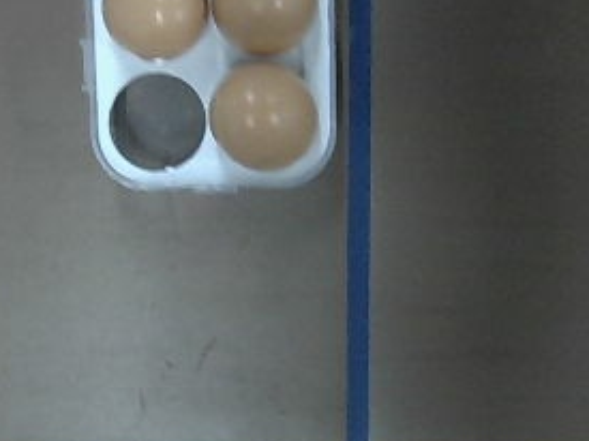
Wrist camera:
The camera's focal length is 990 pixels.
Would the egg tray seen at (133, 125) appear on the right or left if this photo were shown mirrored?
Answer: right
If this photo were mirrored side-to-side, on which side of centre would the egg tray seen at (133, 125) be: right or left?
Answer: right
